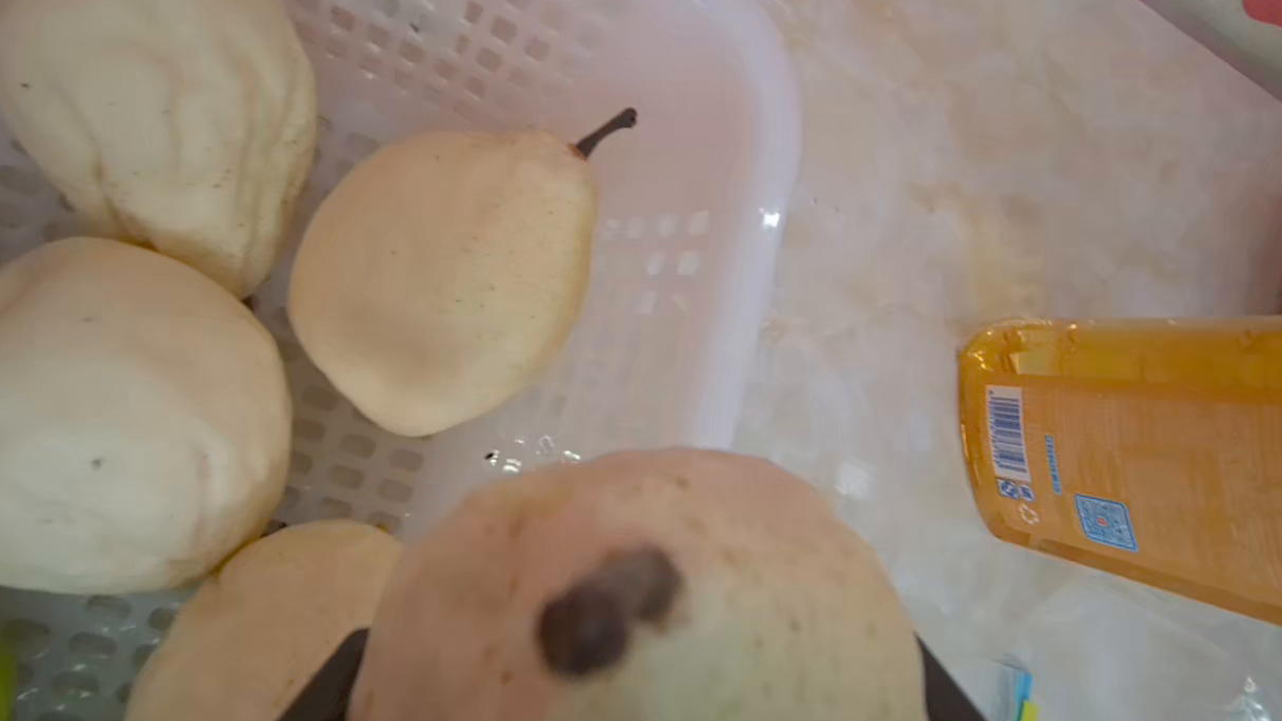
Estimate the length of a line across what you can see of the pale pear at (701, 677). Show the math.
Physical span ≈ 6.0 cm
Endpoints: (358, 677), (923, 677)
Span in the image = 923 - 358 = 565 px
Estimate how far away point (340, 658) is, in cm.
8.6
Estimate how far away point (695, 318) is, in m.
0.169
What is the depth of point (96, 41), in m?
0.149
